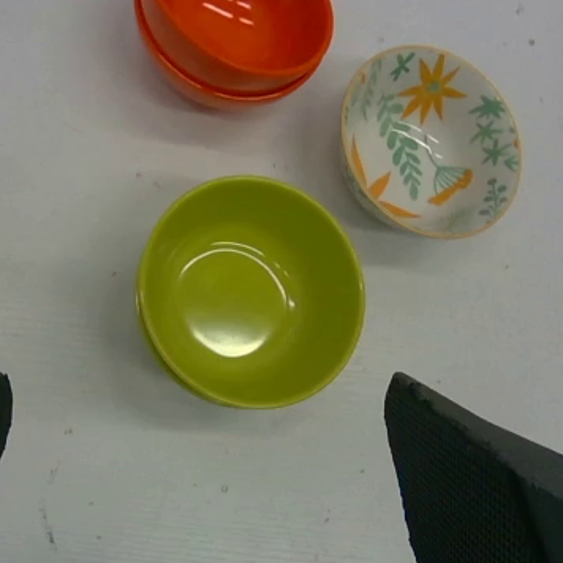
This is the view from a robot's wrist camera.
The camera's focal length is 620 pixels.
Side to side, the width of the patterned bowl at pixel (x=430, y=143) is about 10.8 cm.
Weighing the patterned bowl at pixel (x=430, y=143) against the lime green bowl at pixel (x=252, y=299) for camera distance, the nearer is the lime green bowl.
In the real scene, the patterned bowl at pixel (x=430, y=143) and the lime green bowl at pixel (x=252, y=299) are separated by 17.5 cm, point to point.
